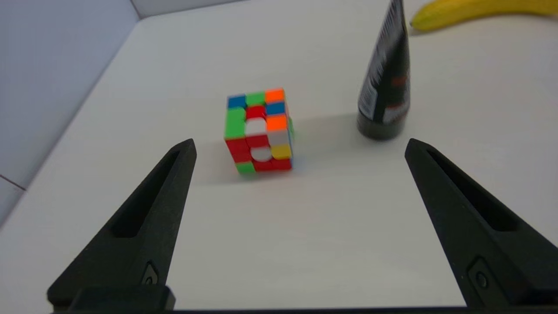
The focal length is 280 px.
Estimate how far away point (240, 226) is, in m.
0.25
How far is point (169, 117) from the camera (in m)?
0.36
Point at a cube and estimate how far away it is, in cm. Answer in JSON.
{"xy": [258, 124], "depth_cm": 24.4}
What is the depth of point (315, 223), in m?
0.24
